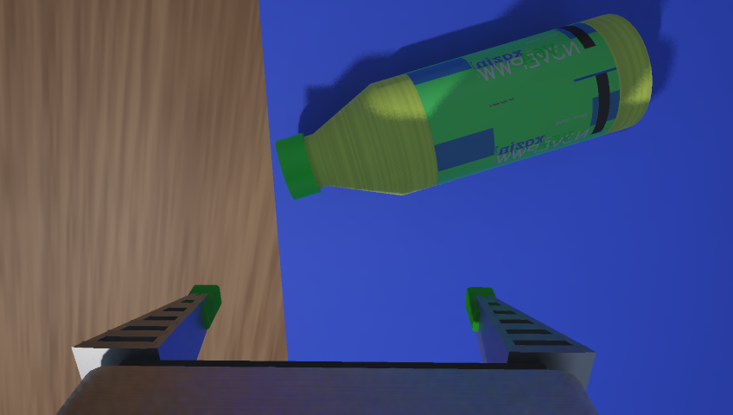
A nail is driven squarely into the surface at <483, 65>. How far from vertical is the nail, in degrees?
59 deg
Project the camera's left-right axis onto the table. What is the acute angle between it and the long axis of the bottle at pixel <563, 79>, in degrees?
15 deg
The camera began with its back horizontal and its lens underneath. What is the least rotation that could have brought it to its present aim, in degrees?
22 deg
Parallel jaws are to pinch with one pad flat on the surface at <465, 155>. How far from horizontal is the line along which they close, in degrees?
69 deg
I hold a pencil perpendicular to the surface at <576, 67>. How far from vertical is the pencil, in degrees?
29 deg
